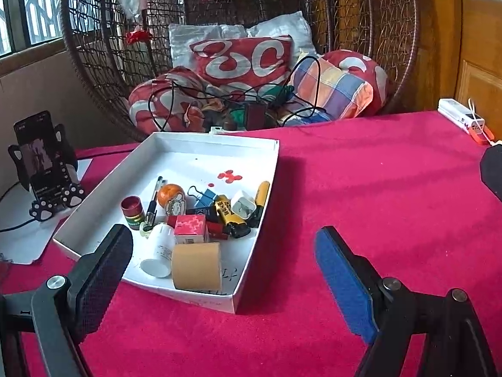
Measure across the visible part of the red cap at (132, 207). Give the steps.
Physical size ≈ 4.6 cm
Edges: (128, 196), (139, 228)
Size in pixels = √((139 − 128)² + (228 − 196)²) = 34 px
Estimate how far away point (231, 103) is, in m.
0.856
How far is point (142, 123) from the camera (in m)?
0.585
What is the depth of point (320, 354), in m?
0.186
